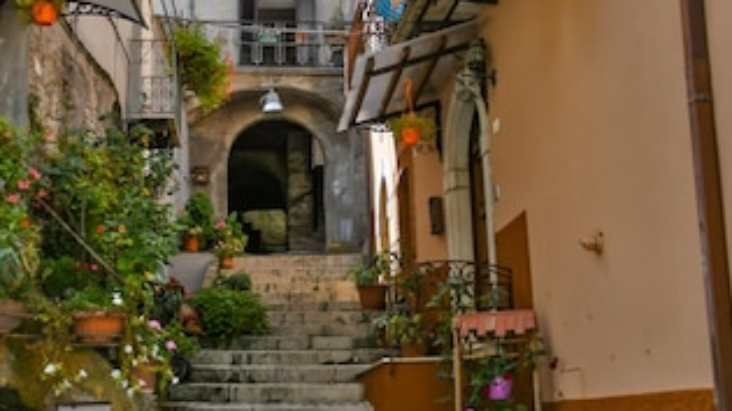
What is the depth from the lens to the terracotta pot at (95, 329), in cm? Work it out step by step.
Edges: (73, 327), (124, 327)
True size parallel to the image plane ≈ 31.9 cm
Size in pixels = 124 − 73 = 51 px
Focal length ≈ 960 px
Depth = focal length × true size / size in pixels = 960 × 31.9 / 51 = 600.5 cm
